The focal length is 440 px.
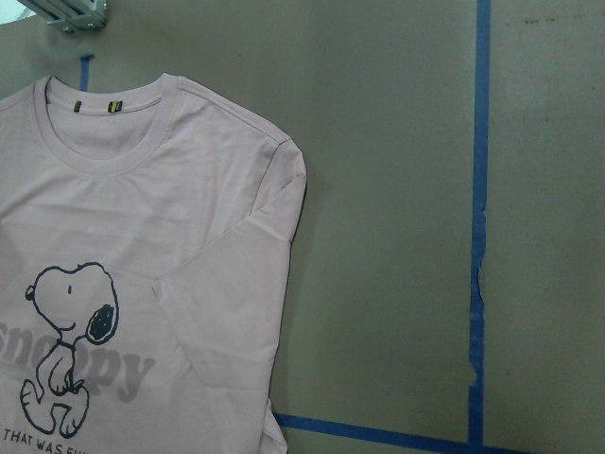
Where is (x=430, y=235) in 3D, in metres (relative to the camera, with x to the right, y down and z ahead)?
(0.099, 0.007, 0.341)

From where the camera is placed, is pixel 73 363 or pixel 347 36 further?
pixel 73 363

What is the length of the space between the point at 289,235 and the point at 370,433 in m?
0.167

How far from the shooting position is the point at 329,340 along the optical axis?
0.355 metres

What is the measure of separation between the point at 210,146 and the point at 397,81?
7.04 inches

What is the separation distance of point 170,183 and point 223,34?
154 mm

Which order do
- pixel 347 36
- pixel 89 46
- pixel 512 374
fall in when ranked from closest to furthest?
pixel 512 374 < pixel 347 36 < pixel 89 46

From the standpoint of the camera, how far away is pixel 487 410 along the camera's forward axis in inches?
12.31

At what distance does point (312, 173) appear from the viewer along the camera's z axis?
37.8cm

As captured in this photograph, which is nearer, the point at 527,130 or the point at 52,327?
the point at 527,130

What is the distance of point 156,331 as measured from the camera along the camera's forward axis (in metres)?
0.405

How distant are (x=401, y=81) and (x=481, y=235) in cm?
14.2

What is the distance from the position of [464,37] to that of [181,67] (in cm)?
26.5

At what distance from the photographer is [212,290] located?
38.8 cm

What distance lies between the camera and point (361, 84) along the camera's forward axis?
0.374 meters

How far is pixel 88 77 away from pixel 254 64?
0.197m

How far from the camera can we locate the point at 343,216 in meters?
0.365

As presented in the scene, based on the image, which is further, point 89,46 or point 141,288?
point 89,46

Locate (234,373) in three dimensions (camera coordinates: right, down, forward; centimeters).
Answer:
(-5.8, 12.4, 36.7)

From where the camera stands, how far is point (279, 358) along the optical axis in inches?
14.39

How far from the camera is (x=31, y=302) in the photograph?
1.494ft

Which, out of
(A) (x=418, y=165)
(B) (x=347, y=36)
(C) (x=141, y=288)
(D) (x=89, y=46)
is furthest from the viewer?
(D) (x=89, y=46)

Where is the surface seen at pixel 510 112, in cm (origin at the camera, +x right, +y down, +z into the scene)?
(15.8, -8.7, 33.4)
